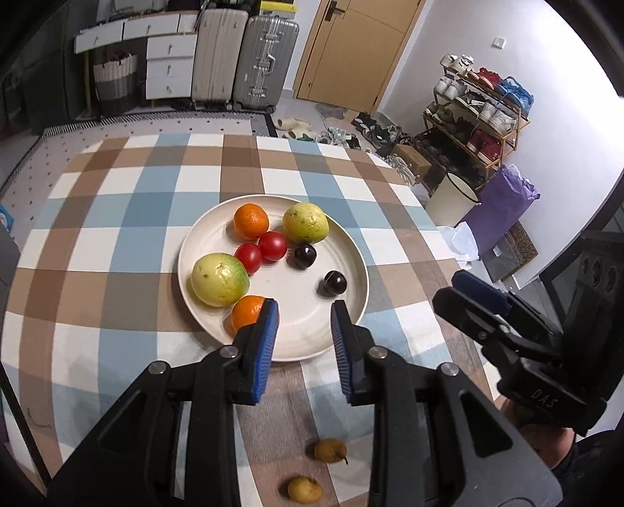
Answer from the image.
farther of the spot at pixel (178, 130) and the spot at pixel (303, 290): The spot at pixel (178, 130)
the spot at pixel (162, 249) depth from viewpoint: 0.231 m
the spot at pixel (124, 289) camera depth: 0.188 m
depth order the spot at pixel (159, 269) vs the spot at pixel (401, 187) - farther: The spot at pixel (401, 187)
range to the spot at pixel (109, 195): 0.248 m
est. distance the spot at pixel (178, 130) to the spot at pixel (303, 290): 1.463 m
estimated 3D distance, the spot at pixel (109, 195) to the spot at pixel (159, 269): 0.158 m
